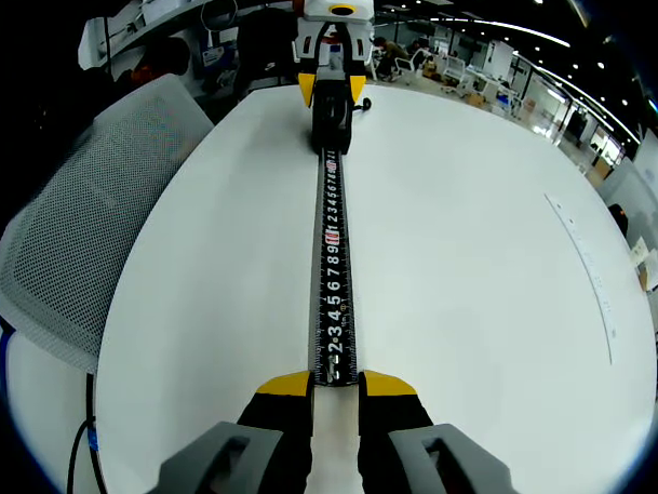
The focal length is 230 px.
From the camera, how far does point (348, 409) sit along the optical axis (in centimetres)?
11.0

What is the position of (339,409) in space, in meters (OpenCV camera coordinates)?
(0.006, 0.095, 0.110)

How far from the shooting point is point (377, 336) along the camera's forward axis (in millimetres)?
138

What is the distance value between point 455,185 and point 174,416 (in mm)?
347

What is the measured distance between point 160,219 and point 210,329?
0.494ft

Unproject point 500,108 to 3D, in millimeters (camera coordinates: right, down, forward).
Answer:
(3237, -2741, 2851)

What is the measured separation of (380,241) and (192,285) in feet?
0.513

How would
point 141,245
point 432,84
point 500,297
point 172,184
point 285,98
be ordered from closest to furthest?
point 500,297 → point 141,245 → point 172,184 → point 285,98 → point 432,84

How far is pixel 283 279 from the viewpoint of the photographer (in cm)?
16.2

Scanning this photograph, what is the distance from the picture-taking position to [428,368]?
12.4 centimetres

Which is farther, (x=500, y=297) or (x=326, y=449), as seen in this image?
(x=500, y=297)

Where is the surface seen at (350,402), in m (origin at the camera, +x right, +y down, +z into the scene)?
(0.012, 0.091, 0.112)

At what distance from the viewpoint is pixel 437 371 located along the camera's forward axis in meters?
0.122

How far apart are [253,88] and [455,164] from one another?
1099 millimetres

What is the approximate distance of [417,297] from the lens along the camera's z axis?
0.503ft

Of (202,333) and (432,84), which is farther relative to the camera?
(432,84)

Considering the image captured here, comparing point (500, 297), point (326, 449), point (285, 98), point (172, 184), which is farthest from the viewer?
point (285, 98)

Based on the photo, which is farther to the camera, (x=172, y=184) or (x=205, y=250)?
(x=172, y=184)

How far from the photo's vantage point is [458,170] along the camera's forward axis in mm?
256

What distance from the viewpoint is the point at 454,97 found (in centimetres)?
298.7

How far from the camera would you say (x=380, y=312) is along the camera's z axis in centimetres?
14.7

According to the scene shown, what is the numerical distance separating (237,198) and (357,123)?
22.5 centimetres

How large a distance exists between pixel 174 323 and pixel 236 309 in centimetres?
5.5
